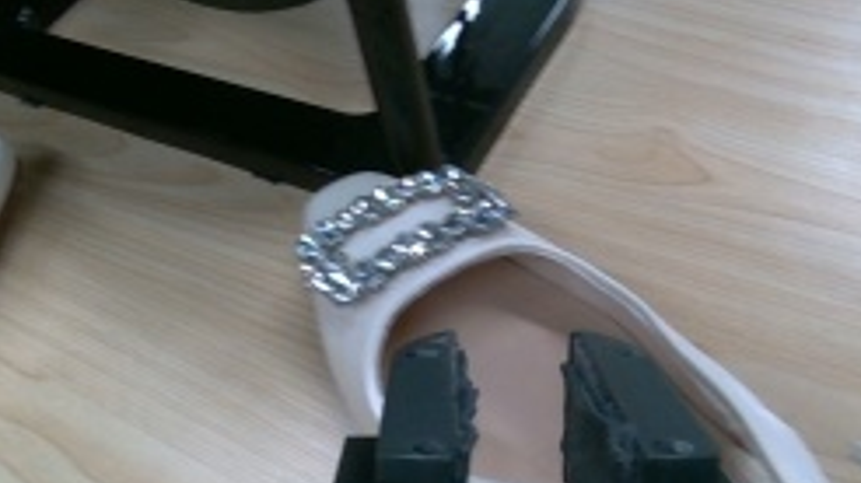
What's the biggest dimension of the rhinestone buckle near 344,278? Report lengths in cm.
I'd say 5.6 cm.
